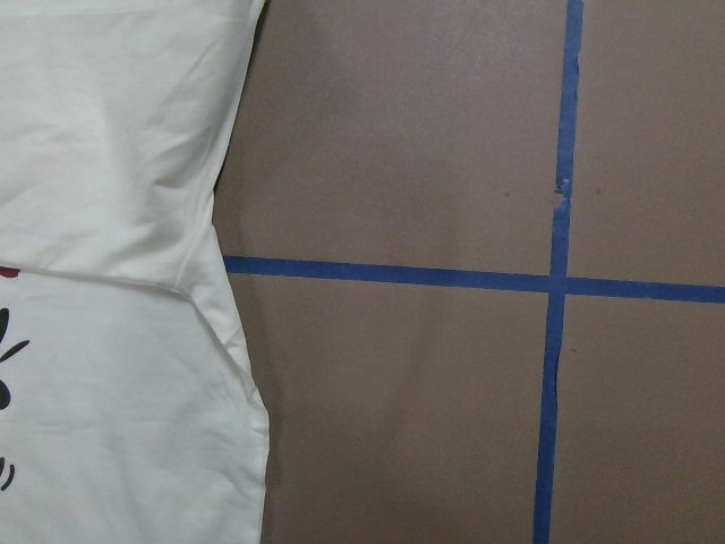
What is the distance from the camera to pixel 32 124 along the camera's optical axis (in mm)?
309

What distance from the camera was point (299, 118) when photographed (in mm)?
311

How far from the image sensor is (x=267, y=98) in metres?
0.31

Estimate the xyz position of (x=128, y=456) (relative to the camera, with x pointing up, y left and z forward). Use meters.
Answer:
(-0.108, 0.137, 0.304)

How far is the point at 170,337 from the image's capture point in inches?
12.05

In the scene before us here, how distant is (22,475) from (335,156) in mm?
261

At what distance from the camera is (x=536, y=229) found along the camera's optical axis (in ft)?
1.02

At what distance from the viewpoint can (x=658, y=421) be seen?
1.013ft

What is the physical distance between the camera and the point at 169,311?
1.005 ft

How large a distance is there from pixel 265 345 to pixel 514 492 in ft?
0.56

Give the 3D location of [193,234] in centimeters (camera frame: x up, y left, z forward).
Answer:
(2.1, 9.9, 30.3)

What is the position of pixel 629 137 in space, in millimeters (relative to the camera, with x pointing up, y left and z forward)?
(79, -158, 311)

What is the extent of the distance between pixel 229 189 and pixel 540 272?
191mm

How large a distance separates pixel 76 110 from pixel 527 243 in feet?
0.91

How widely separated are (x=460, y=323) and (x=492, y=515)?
114 millimetres

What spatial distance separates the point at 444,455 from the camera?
1.010 ft

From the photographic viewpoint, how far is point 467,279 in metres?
0.31

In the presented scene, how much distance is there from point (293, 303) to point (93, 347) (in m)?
0.12
